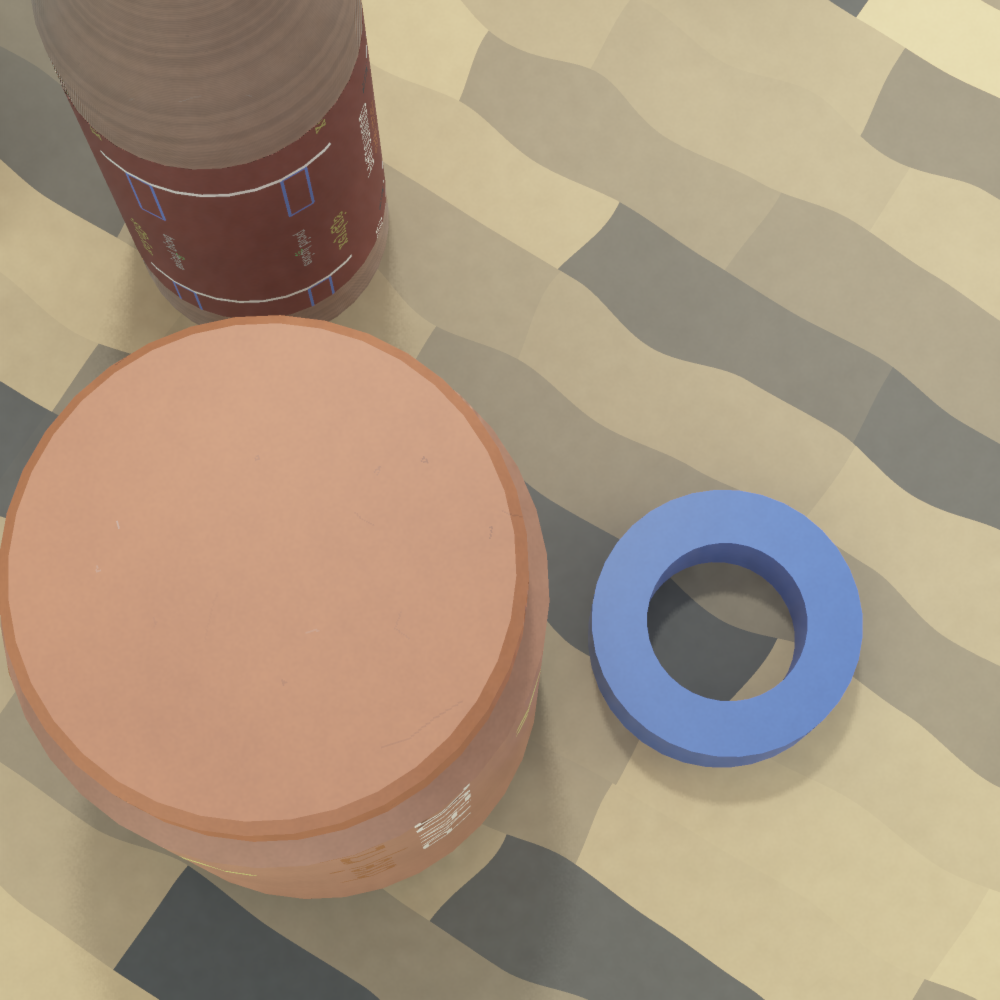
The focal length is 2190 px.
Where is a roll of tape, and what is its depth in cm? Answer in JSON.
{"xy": [760, 550], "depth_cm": 43.8}
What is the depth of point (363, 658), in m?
0.334
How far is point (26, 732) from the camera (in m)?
0.449
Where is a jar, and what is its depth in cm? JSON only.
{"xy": [278, 604], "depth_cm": 33.6}
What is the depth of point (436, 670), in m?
0.334
